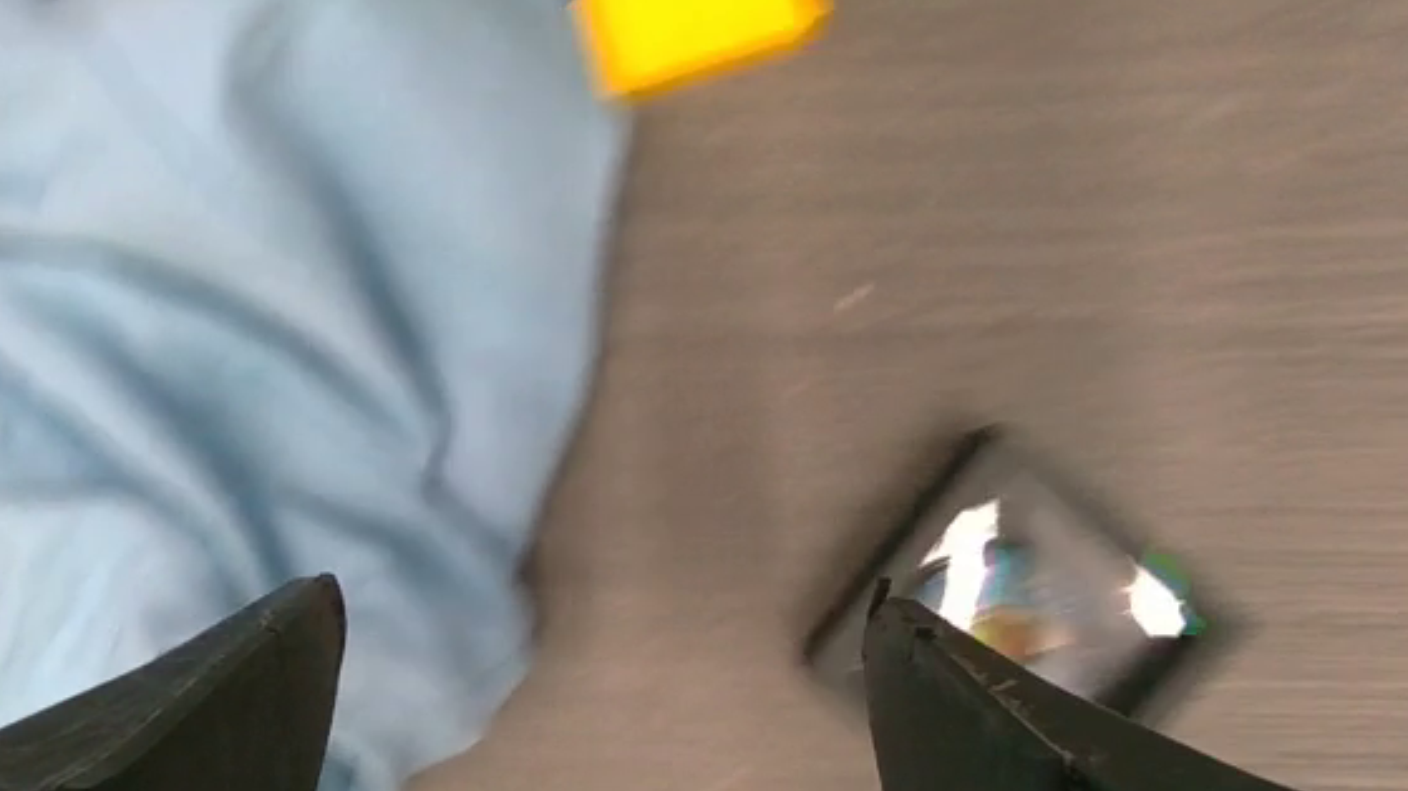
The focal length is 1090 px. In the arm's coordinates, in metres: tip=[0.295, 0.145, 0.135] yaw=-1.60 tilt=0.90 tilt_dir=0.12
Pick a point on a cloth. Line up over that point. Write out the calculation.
Cloth: pixel (74, 278)
Spot straight below the gripper: (697, 566)
Error right in the picture ~ -0.143 m
Error up in the picture ~ 0.069 m
Picture right, in the arm's axes = (cos(yaw), sin(yaw)) = (cos(-1.60), sin(-1.60)) = (-0.029, -1.000)
Picture up, in the arm's axes = (-sin(yaw), cos(yaw)) = (1.000, -0.029)
Move = error right * picture right + error up * picture up = -0.143 * (-0.029, -1.000) + 0.069 * (1.000, -0.029) = (0.073, 0.141) m
Goal = tip + move = (0.295, 0.145) + (0.073, 0.141) = (0.368, 0.286) m
Length of the move = sqrt(0.073**2 + 0.141**2) = 0.159 m
Already lined up (within 0.02 m)? 0.159 >= 0.02, so no
